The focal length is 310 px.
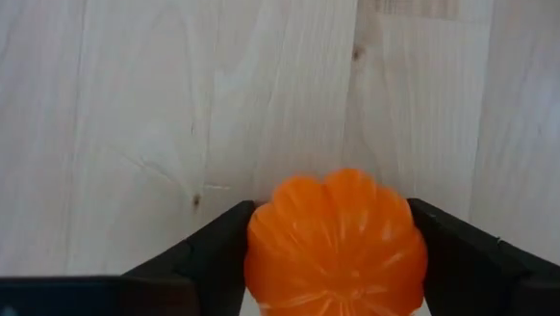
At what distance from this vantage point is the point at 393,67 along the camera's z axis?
0.100 meters

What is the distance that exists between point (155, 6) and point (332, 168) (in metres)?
0.077

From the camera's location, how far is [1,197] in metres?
0.107

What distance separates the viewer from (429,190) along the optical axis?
10.2cm

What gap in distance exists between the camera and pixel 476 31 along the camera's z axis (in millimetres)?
98

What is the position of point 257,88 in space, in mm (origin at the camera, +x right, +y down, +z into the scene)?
(-7, -23, 102)

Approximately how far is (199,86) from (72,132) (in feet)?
0.147

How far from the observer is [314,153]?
4.02 inches

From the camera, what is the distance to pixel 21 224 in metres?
0.108

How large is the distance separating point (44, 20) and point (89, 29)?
1.5cm

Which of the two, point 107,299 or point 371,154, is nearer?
point 107,299

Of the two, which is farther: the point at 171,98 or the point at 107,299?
the point at 171,98

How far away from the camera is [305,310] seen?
7.6 centimetres

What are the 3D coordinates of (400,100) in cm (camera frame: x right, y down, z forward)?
(4.0, -1.9, 10.0)

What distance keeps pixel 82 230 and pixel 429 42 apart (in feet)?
0.430

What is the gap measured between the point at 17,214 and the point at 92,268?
0.101 feet

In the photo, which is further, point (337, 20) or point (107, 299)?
point (337, 20)

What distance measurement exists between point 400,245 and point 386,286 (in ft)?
0.035

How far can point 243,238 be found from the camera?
86mm

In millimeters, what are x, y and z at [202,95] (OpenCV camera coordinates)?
(-25, -20, 102)

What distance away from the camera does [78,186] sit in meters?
0.106
